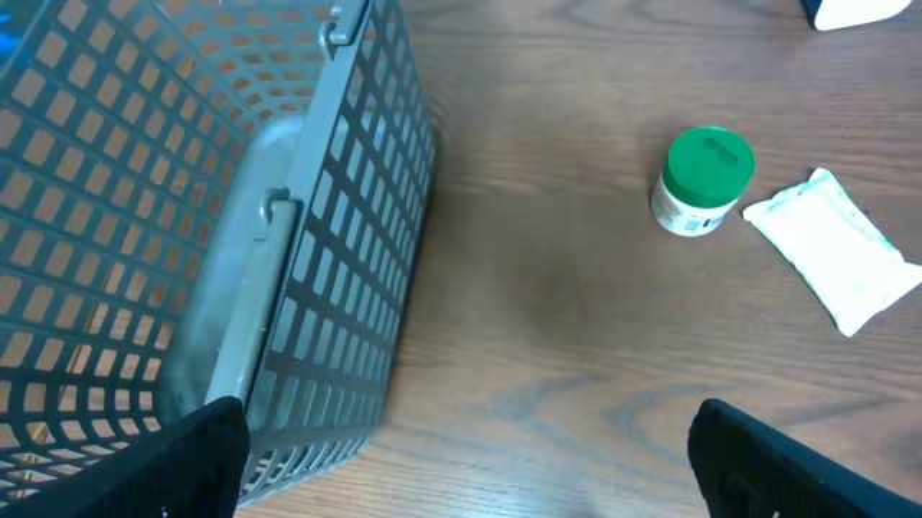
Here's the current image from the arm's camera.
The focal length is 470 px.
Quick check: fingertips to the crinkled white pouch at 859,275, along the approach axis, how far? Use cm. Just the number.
27.5

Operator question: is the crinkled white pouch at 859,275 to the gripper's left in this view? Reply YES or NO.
NO

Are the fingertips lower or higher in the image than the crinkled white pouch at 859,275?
lower

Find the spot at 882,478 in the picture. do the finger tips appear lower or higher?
higher

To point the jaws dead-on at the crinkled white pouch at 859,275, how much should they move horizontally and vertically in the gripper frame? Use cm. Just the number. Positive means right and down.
(33.4, 11.2)

